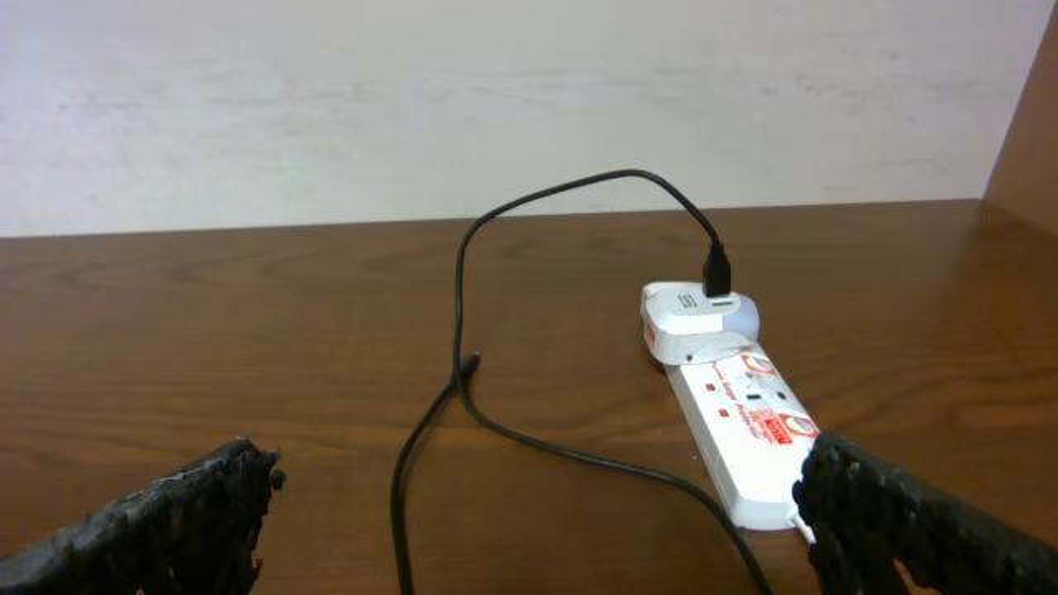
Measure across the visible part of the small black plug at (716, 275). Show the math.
Real span: about 3.6 cm
Opposite edges: (716, 242), (716, 296)
Span in pixels = 296 - 242 = 54 px
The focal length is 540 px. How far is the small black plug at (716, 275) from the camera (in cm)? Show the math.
Distance = focal length * real span / span in pixels = 540 * 3.6 / 54 = 36.0 cm
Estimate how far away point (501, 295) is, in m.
0.479
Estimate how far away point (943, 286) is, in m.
0.471
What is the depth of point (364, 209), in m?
0.617
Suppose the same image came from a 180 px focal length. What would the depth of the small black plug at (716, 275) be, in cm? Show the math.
Distance = focal length * real span / span in pixels = 180 * 3.6 / 54 = 12.0 cm
